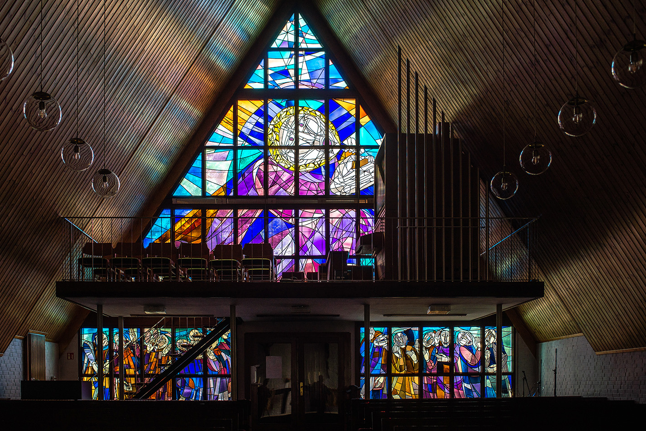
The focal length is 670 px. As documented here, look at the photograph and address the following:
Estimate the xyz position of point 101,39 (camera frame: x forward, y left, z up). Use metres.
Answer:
(10.34, 3.41, 2.72)

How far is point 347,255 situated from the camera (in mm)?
16264

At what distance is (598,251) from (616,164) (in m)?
2.20

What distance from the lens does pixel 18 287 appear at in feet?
38.8

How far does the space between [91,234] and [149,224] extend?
3213mm

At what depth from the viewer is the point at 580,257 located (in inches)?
454

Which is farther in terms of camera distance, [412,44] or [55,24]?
[412,44]

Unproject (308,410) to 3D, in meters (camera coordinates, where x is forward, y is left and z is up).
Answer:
(14.32, 0.30, -4.15)

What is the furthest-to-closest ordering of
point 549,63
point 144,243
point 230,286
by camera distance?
1. point 144,243
2. point 230,286
3. point 549,63

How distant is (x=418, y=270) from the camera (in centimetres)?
1179

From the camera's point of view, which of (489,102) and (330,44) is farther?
(330,44)

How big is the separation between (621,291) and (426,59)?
547 centimetres

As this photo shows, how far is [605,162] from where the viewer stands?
30.6 ft

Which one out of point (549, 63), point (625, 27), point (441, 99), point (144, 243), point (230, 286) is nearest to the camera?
point (625, 27)

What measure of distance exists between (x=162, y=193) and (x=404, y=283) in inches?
311

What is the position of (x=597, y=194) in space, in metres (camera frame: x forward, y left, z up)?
(9.98, -4.02, 0.31)

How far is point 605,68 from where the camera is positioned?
8.38m

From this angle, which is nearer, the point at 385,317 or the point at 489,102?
the point at 489,102

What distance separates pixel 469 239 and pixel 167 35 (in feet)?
21.9

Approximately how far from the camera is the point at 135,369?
16034 mm

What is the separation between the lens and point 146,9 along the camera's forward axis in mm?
11309

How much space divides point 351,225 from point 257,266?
17.4 feet

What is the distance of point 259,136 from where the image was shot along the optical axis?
1763 centimetres
